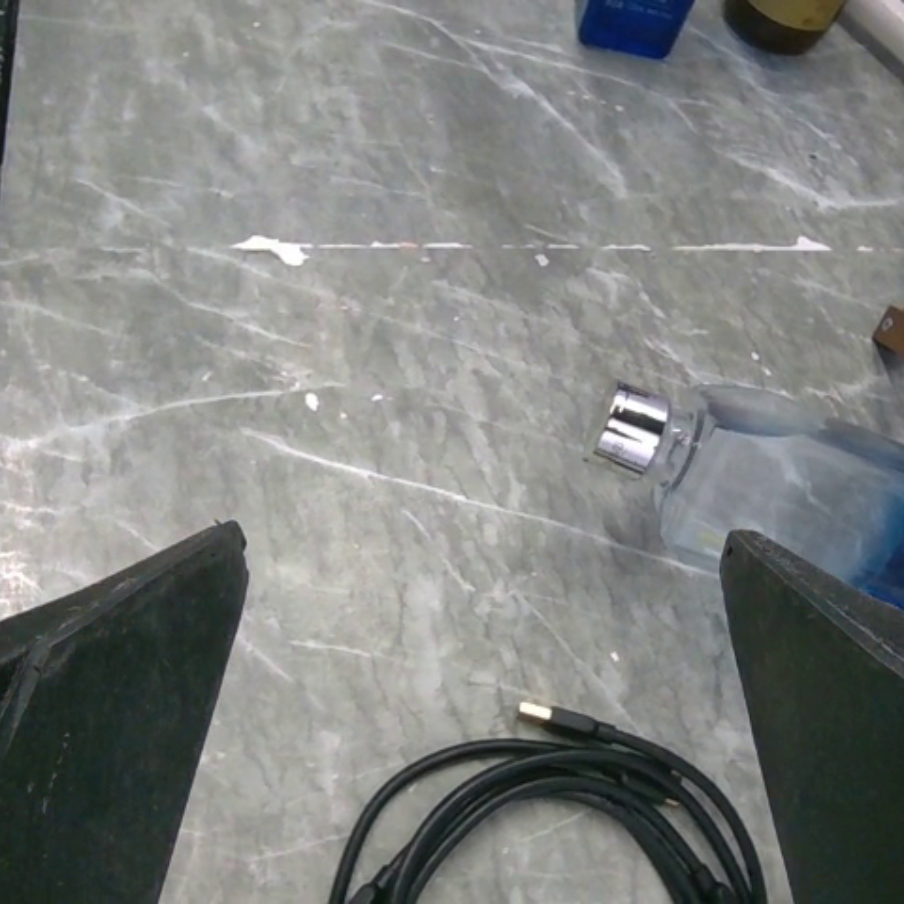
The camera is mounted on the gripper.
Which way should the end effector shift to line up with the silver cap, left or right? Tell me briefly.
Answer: In the photo, the silver cap is found to the right of the gripper.
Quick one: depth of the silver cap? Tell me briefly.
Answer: Seen from the camera, the silver cap lies at a depth of 0.297 m.
